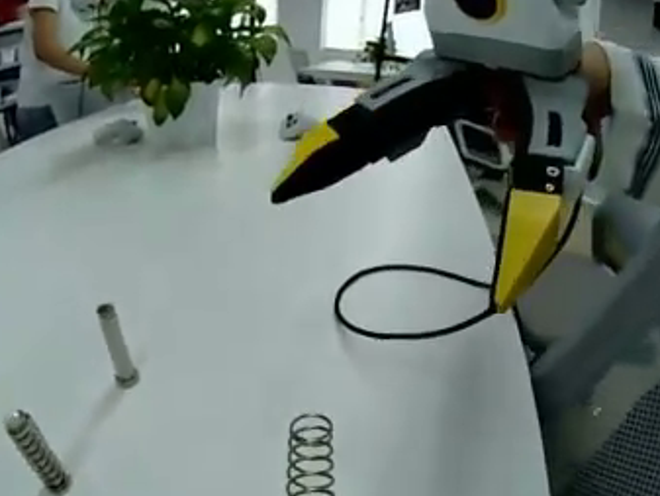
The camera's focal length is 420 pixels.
distance from camera to pixel 367,46?
a. 388.8 centimeters
b. 1584.7 centimeters
c. 784.9 centimeters
a. 388.8 centimeters
Kindly provide the distance between pixel 643,375 and pixel 257,418.
a. 169.7 centimeters
b. 24.9 centimeters
c. 47.2 centimeters
d. 89.5 centimeters
b. 24.9 centimeters
Between pixel 367,46 and pixel 645,132, how far is it?
a. 293.5 centimeters
b. 421.2 centimeters
b. 421.2 centimeters
Where along the depth axis is pixel 257,418, counting from the camera?
a. 13.0 centimeters
b. 22.3 centimeters
c. 38.5 centimeters
d. 66.3 centimeters
b. 22.3 centimeters
Let me know the depth of pixel 234,8.
a. 63.1 centimeters
b. 120.1 centimeters
a. 63.1 centimeters
